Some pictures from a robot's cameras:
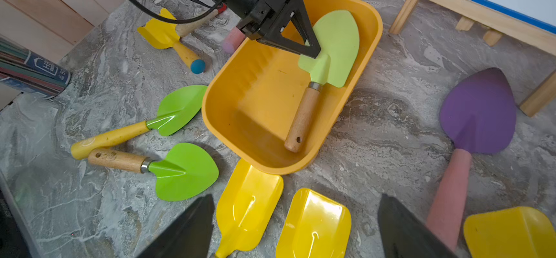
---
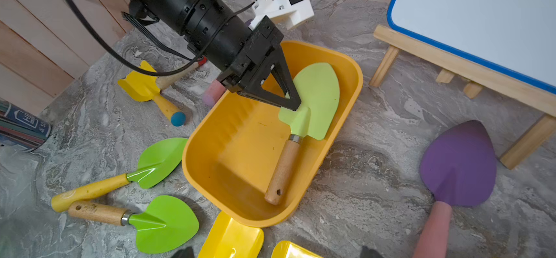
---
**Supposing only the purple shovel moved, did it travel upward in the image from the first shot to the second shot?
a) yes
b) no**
b

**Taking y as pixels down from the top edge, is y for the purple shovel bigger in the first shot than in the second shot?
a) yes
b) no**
b

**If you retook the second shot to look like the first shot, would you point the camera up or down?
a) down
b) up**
a

